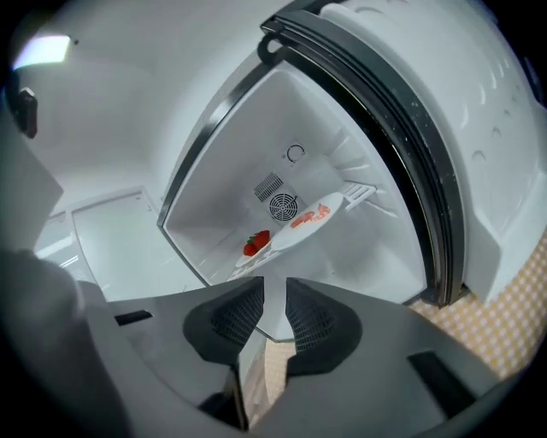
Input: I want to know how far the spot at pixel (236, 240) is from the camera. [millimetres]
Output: 394 mm
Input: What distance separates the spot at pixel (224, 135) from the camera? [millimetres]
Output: 157 mm
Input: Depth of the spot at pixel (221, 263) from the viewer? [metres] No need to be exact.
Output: 0.31 m
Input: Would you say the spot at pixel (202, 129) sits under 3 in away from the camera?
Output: no
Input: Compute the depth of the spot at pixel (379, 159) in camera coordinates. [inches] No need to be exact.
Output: 4 in
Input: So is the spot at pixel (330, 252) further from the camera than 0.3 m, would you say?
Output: yes
